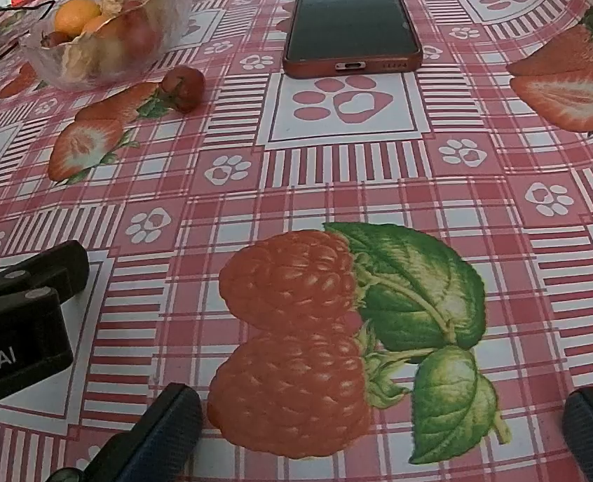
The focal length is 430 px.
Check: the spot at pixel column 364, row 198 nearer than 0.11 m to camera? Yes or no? No.
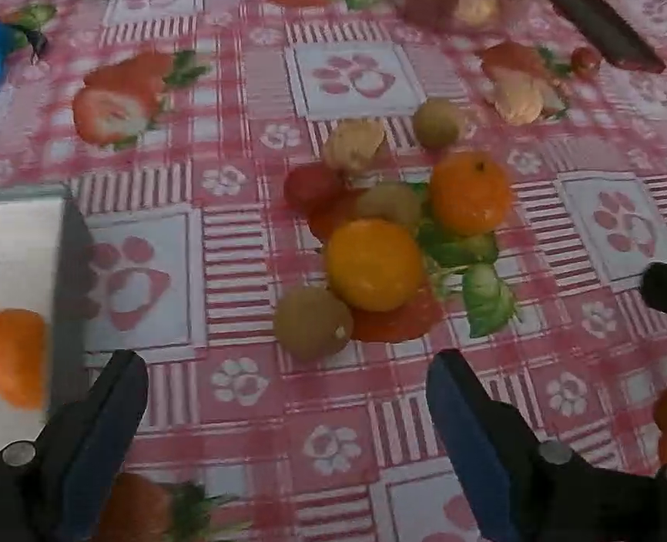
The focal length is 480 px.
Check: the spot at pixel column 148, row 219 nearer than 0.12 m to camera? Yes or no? No.
